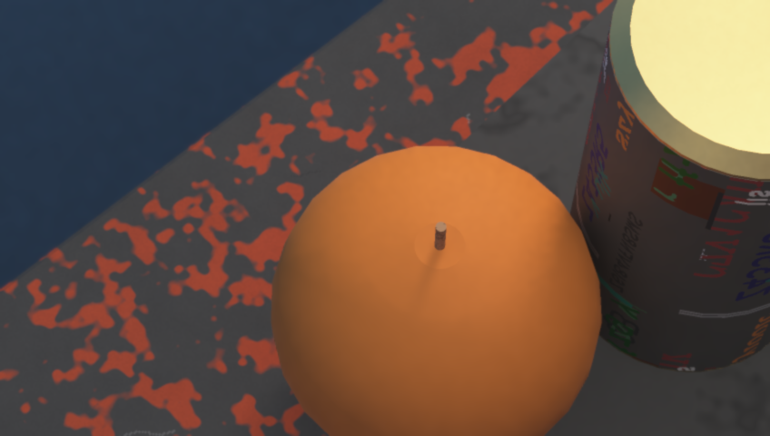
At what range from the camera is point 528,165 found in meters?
0.52

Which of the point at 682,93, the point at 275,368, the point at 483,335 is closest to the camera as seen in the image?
the point at 682,93

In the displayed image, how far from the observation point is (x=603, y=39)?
1.752 feet

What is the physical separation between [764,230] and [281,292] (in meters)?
0.12

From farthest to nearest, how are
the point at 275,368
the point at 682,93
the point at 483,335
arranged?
the point at 275,368
the point at 483,335
the point at 682,93

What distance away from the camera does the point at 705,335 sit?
46.0 centimetres

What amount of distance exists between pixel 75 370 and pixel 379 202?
113 mm

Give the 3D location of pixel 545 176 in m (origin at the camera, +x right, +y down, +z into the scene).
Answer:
(0.046, -0.012, 0.514)

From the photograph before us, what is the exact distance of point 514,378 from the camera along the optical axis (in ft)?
1.38

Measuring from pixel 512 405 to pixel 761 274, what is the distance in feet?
0.22

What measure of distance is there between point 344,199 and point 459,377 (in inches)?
2.08

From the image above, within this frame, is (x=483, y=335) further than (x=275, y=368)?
No

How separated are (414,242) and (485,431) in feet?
0.16

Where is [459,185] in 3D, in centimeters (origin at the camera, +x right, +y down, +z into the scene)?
(1.8, -0.8, 43.0)

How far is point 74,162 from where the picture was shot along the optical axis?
3.830ft

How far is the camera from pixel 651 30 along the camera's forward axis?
0.39 meters

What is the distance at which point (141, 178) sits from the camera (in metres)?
1.25

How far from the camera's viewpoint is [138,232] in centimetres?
50.8

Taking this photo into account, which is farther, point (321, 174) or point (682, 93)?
point (321, 174)

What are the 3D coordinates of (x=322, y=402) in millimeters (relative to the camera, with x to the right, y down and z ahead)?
(-15, 45, 433)

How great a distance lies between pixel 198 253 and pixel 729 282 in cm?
15.5

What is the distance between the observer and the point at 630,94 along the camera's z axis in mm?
389
